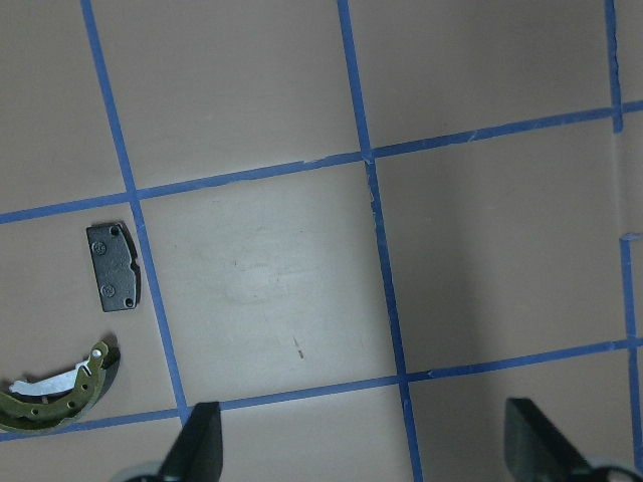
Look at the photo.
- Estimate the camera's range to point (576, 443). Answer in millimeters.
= 505
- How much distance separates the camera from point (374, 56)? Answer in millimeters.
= 445
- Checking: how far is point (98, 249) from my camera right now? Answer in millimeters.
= 473
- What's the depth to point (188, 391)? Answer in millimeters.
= 506
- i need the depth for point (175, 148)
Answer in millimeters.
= 464
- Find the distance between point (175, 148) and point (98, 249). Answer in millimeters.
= 130
